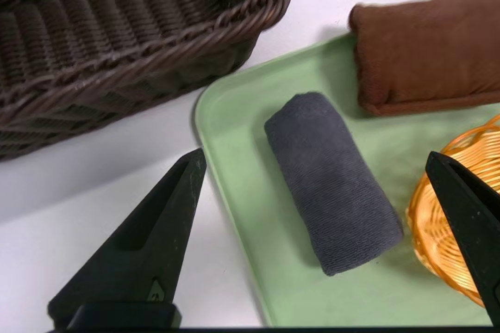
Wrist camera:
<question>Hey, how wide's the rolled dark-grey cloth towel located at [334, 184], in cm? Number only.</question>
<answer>5.3</answer>
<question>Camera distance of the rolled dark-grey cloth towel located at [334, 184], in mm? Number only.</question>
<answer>186</answer>
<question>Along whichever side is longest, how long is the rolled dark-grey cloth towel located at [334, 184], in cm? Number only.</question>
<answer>11.5</answer>
